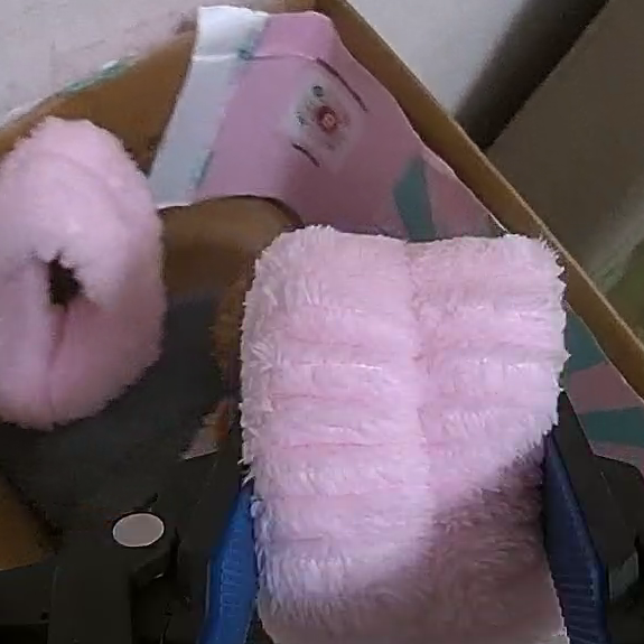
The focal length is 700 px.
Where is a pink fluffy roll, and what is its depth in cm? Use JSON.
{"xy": [398, 374], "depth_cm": 10.7}
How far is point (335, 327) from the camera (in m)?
0.109
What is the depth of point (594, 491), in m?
0.089
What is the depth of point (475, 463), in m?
0.102
